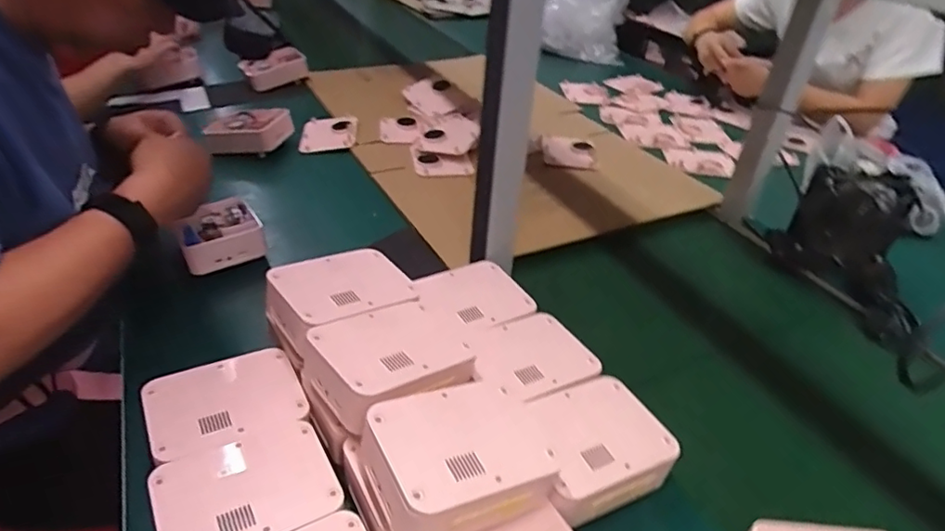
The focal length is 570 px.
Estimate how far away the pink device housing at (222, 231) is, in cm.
76.5
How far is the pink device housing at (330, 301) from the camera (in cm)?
57.8
